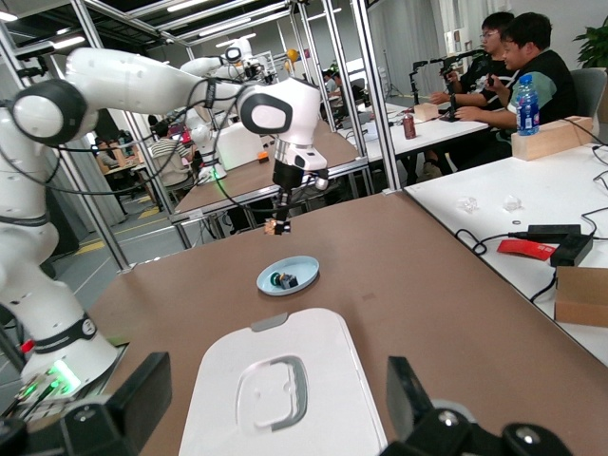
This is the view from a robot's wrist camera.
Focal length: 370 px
Depth of the surface at [298, 374] from the viewer? [inches]
19.4 inches.
Depth of the box at [285, 389] from the viewer? [inches]
18.7 inches.
Depth of the surface at [411, 423] from the viewer? [inches]
4.5 inches.
Depth of the switch at [277, 226] from the viewer? [inches]
31.7 inches.
Depth of the surface at [46, 103] from the viewer? [inches]
24.7 inches.
